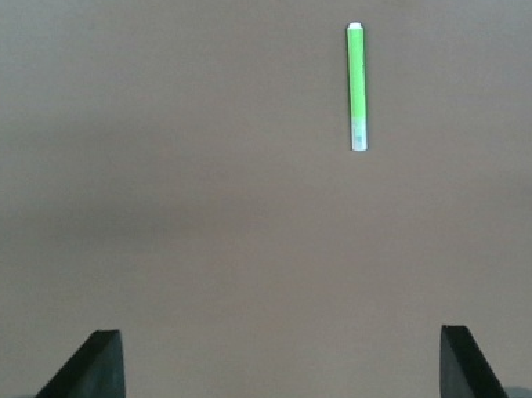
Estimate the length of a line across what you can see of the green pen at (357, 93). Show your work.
Physical span ≈ 13.3 cm
Edges: (355, 22), (359, 149)
Span in pixels = √((359 - 355)² + (149 - 22)²) = 127 px
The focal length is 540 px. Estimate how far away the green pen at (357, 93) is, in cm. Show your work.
Depth = focal length · physical span / span in pixels = 540 · 13.3 / 127 = 56.6 cm
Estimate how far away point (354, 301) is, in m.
0.611
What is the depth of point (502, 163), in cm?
58.5
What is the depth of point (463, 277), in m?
0.609
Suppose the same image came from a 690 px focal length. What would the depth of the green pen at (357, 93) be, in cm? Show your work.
Depth = focal length · physical span / span in pixels = 690 · 13.3 / 127 = 72.3 cm
